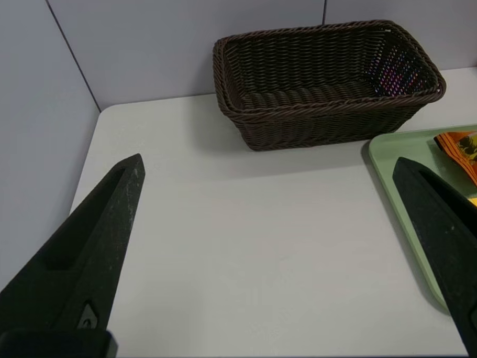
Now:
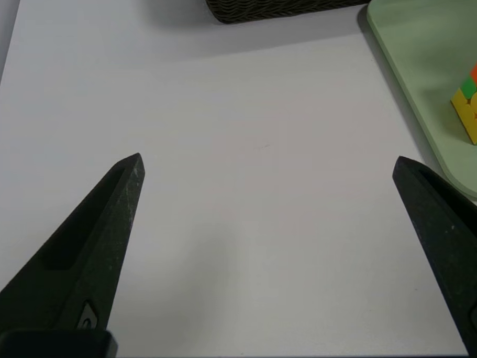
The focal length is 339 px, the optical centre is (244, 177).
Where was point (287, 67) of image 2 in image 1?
[303, 191]
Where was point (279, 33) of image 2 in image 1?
[298, 161]
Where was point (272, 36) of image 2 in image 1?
[292, 163]
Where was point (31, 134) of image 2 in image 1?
hidden
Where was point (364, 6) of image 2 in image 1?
[366, 142]
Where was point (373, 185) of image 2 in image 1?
[371, 298]
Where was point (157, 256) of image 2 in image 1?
[191, 349]
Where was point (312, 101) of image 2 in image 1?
[323, 221]
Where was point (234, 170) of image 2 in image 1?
[257, 277]
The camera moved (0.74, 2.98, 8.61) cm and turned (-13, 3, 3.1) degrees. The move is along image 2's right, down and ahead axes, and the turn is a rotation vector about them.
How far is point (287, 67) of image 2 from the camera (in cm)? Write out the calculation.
Same point in image 1: (303, 191)
Lens distortion: small
Corrected for the turn = (303, 191) rotated by (13, -3, -3.1) degrees = (284, 111)
Disparity in y = 111 − 67 = 44 px
Pixels from centre = 111 − 177 = -66 px
Depth = (focal length × move down − pixels from centre × move ahead) / disparity = (339 × 2.98 − (-66) × 8.61) / 44 = (1010.22 − (-568.26)) / 44 = 1578.48 / 44 = 35.9 cm
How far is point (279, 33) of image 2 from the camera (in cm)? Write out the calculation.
Same point in image 1: (298, 161)
Lens distortion: small
Corrected for the turn = (298, 161) rotated by (13, -3, -3.1) degrees = (278, 80)
Disparity in y = 80 − 33 = 47 px
Pixels from centre = 80 − 177 = -97 px
Depth = (focal length × move down − pixels from centre × move ahead) / disparity = (339 × 2.98 − (-97) × 8.61) / 47 = (1010.22 − (-835.17)) / 47 = 1845.39 / 47 = 39.3 cm
